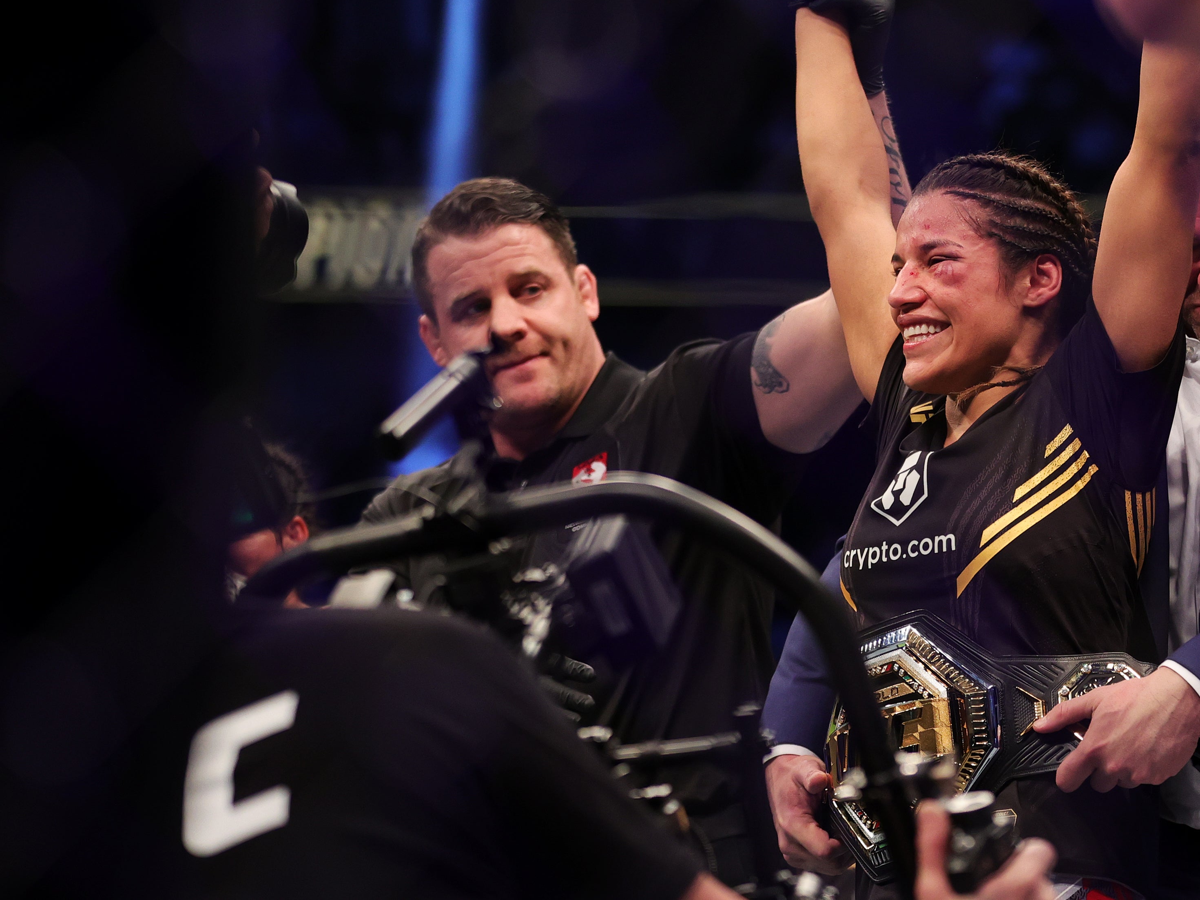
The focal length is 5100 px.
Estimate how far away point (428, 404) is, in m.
3.039
